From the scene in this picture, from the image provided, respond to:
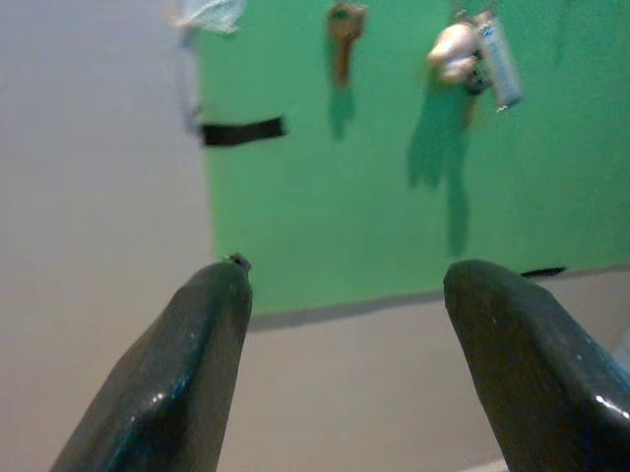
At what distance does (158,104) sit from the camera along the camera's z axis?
282mm

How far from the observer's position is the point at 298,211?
1.135 ft

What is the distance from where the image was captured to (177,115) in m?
0.288

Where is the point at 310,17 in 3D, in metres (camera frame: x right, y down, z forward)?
(-0.005, -0.150, 0.273)

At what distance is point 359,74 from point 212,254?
0.624ft

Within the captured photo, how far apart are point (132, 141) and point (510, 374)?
0.958 feet

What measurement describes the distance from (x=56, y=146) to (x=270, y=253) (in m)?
0.180

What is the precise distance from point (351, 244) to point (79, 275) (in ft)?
0.776

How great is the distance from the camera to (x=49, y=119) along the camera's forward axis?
0.271 metres

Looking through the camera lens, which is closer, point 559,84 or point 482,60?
point 482,60

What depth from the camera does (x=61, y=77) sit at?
261 millimetres

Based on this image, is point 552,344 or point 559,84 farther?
point 559,84

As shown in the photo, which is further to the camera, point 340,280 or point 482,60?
point 340,280

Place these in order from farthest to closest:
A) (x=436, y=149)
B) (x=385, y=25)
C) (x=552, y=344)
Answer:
(x=436, y=149)
(x=385, y=25)
(x=552, y=344)

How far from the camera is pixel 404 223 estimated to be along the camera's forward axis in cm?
38.4

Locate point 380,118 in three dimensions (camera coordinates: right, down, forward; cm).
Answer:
(5.0, -9.5, 32.3)

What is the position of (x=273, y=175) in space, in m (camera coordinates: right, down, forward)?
(-0.036, -0.049, 0.323)

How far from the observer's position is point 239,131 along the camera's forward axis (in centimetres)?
29.9

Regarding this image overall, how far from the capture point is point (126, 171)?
30.0 centimetres

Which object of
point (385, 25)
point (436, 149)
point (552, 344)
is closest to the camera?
point (552, 344)

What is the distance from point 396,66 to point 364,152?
0.070 meters

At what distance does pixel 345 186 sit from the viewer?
0.346m

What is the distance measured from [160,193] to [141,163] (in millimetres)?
27
